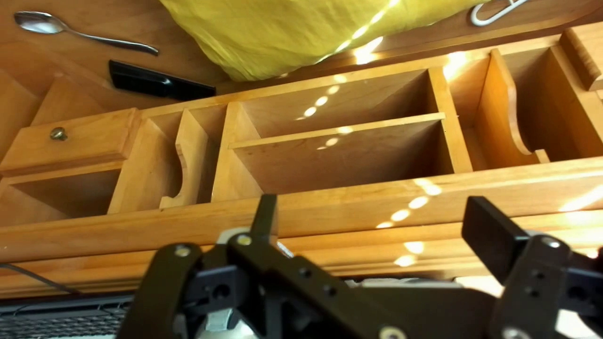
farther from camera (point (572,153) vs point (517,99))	point (517,99)
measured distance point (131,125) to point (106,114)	0.053 metres
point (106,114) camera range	0.513 metres
